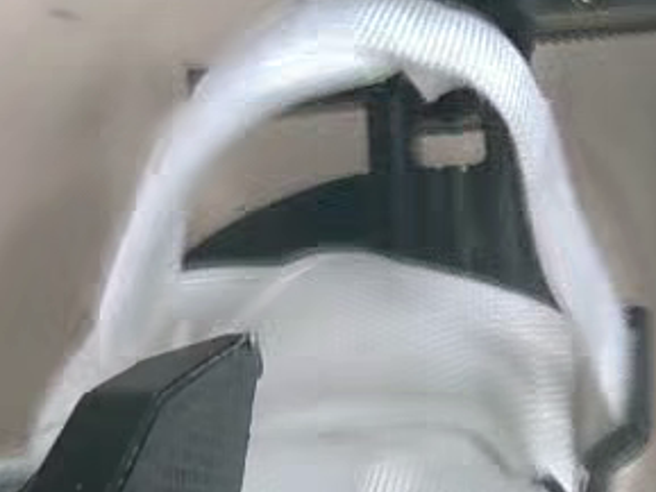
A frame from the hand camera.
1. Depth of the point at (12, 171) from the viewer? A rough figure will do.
0.25 m
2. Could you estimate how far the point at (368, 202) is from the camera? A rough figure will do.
0.19 m
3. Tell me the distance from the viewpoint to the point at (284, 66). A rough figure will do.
0.14 m
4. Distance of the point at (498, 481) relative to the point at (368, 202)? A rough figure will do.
0.08 m
